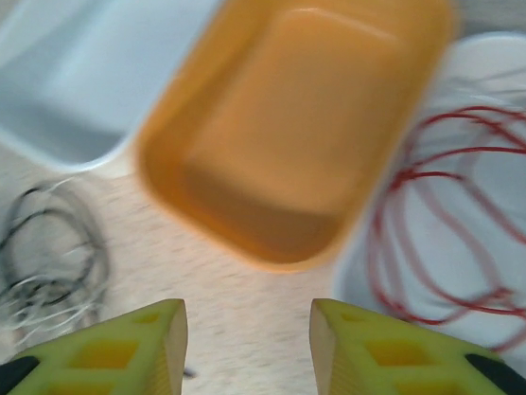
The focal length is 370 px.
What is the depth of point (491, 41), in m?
0.253
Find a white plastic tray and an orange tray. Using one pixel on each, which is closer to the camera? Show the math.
White plastic tray: pixel (67, 80), depth ≈ 36.3 cm
Orange tray: pixel (267, 144), depth ≈ 31.5 cm
Comparison: 31.5 < 36.3
Answer: orange tray
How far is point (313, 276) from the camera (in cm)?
28.5
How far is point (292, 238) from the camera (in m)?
0.290
